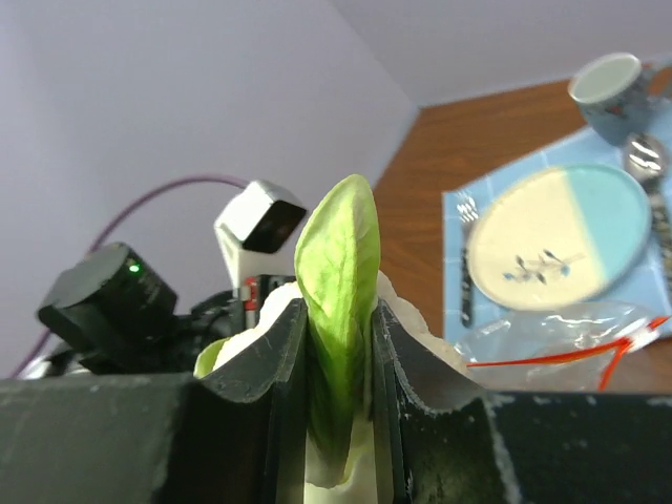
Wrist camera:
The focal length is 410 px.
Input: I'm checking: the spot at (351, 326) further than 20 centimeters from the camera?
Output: No.
